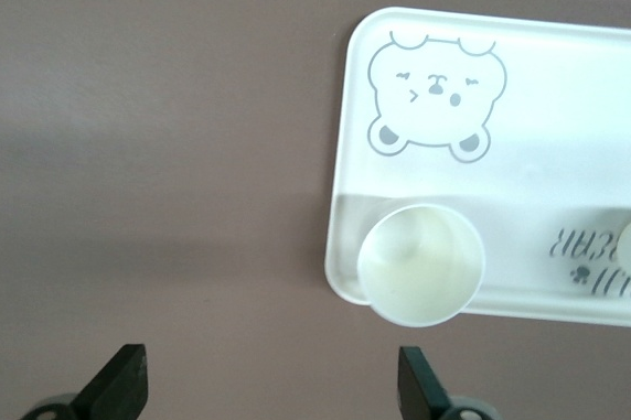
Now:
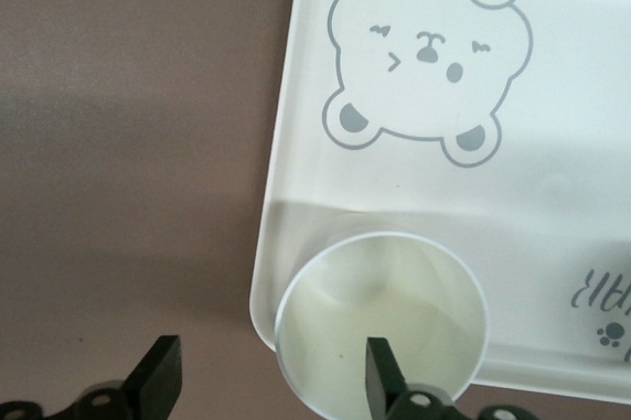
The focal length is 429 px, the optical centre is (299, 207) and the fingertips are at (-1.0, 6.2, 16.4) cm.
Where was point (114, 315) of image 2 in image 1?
[230, 282]
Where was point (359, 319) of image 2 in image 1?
[402, 271]
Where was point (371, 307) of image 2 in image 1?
[409, 263]
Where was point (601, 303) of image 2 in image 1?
[571, 252]
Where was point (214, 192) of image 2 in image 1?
[296, 192]
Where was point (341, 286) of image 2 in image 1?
[388, 249]
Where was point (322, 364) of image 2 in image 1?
[381, 298]
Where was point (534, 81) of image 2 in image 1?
[509, 101]
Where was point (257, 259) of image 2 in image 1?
[329, 235]
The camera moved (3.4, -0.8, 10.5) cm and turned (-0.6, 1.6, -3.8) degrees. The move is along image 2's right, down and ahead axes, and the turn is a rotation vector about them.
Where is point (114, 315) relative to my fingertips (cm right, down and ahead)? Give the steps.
Same point in image 1: (230, 282)
Lens distortion: small
Without the rotation = (230, 282) rotated by (0.6, -1.6, 3.8) degrees = (213, 273)
Parallax in x = 213 - 114 = 99 px
Pixels from centre = 213 - 299 = -86 px
Depth = (focal length * move right - pixels from centre * move ahead) / parallax = (429 * 3.4 - (-86) * 10.5) / 99 = (1458.6 - (-903)) / 99 = 2361.6 / 99 = 23.9 cm
Right of the camera = (x - centre x) * depth / focal length = (114 - 299) * 23.9 / 429 = -10.3 cm
Down from the camera = (y - centre y) * depth / focal length = (315 - 207) * 23.9 / 429 = 6.0 cm
Offset = (right, down, depth) - fingertips = (-10.3, 6.0, 23.9) - (-1.0, 6.2, 16.4) = (-9.3, -0.2, 7.5) cm
Would closing now pinch that exact spot? no
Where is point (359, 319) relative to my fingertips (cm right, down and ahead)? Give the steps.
Same point in image 1: (402, 271)
Lens distortion: small
Without the rotation = (402, 271) rotated by (0.6, -1.6, 3.8) degrees = (385, 272)
Parallax in y = 272 - 319 = -47 px
Pixels from centre = 272 - 207 = 65 px
Depth = (focal length * move down - pixels from centre * move ahead) / parallax = (429 * (-0.8) - 65 * 10.5) / (-47) = (-343.2 - 682.5) / (-47) = -1025.7 / (-47) = 21.8 cm
Right of the camera = (x - centre x) * depth / focal length = (359 - 299) * 21.8 / 429 = 3.0 cm
Down from the camera = (y - centre y) * depth / focal length = (319 - 207) * 21.8 / 429 = 5.7 cm
Offset = (right, down, depth) - fingertips = (3.0, 5.7, 21.8) - (-1.0, 6.2, 16.4) = (4.0, -0.5, 5.4) cm
Would closing now pinch that exact spot? no
